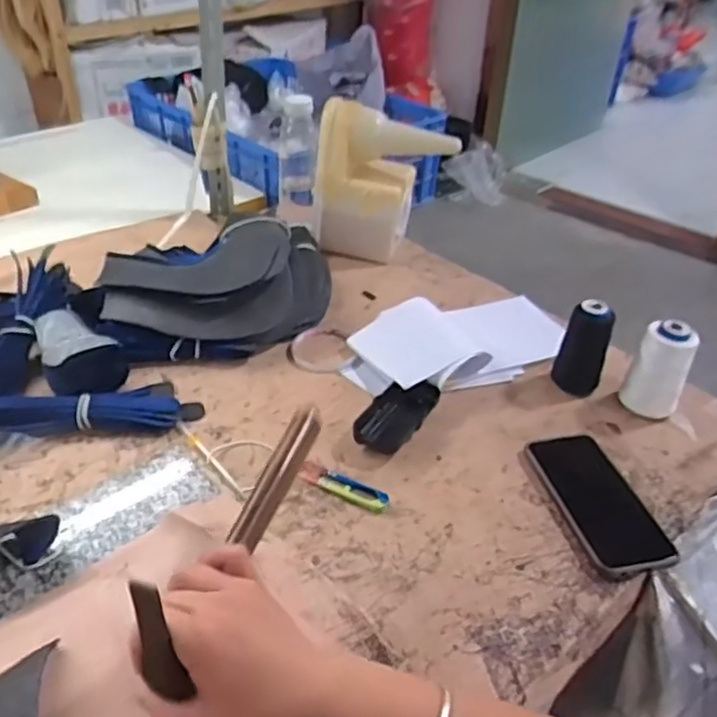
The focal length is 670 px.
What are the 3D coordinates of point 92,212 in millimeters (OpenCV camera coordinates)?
(-394, -217, 964)

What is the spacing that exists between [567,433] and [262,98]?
111.0 centimetres

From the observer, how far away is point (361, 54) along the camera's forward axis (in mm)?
1403

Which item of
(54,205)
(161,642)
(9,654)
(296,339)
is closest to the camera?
(161,642)

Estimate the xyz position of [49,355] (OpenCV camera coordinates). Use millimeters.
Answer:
(-322, -3, 679)

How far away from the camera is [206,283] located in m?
0.75

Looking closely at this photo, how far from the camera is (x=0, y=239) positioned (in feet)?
3.03

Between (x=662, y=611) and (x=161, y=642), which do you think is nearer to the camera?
(x=161, y=642)

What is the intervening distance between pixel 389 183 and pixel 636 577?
561 mm

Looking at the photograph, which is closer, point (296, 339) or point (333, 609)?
point (333, 609)

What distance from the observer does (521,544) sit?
23.23 inches

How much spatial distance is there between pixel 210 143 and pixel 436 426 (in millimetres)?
556

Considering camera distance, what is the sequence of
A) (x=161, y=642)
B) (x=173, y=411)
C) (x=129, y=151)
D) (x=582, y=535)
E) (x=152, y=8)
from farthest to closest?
(x=152, y=8), (x=129, y=151), (x=173, y=411), (x=582, y=535), (x=161, y=642)

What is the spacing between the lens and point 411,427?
26.69 inches

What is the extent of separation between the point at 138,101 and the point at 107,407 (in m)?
0.93

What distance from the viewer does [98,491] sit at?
1.902 feet

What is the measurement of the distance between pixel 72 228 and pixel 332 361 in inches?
17.93

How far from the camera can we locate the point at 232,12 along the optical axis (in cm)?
231.5

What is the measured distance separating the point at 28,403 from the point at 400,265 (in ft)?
1.73

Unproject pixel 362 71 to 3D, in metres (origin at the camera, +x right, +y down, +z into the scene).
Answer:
(0.008, -0.593, 1.370)

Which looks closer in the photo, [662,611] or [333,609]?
[333,609]

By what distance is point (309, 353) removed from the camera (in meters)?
0.79

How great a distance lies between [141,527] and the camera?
553 mm
